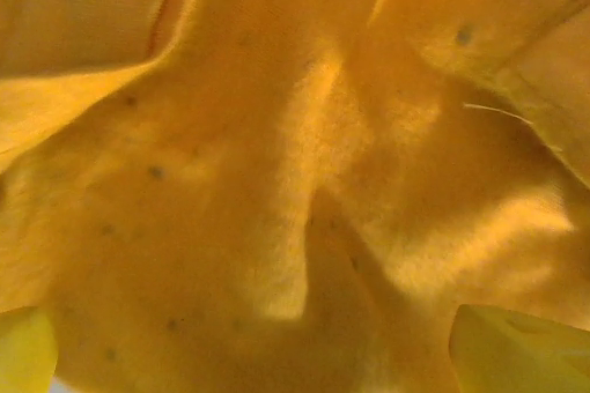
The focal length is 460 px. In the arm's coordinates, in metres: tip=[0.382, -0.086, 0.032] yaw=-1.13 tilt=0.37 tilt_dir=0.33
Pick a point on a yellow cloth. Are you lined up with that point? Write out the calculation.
Yellow cloth: pixel (248, 127)
Spot straight below the gripper: (250, 314)
Error right in the image ≈ 0.000 m
Error up in the image ≈ 0.042 m
Image right, in the arm's axes = (cos(yaw), sin(yaw)) = (cos(-1.13), sin(-1.13)) = (0.427, -0.904)
Image up, in the arm's axes = (-sin(yaw), cos(yaw)) = (0.904, 0.427)
Move = error right × image right + error up × image up = 0.000 × (0.427, -0.904) + 0.042 × (0.904, 0.427) = (0.038, 0.018) m
Goal = tip + move = (0.382, -0.086) + (0.038, 0.018) = (0.420, -0.068) m
Distance to move = √(0.038² + 0.018²) = 0.042 m
Lined up (within 0.02 m)? 0.042 ≥ 0.02, so no
